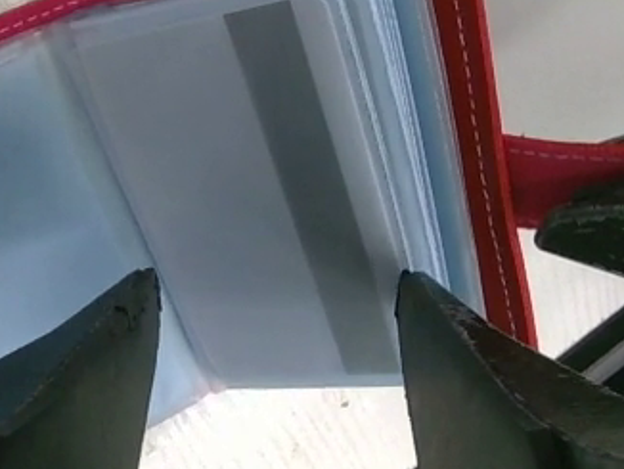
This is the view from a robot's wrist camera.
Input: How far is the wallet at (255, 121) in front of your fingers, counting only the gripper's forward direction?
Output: That'd be 0.8in.
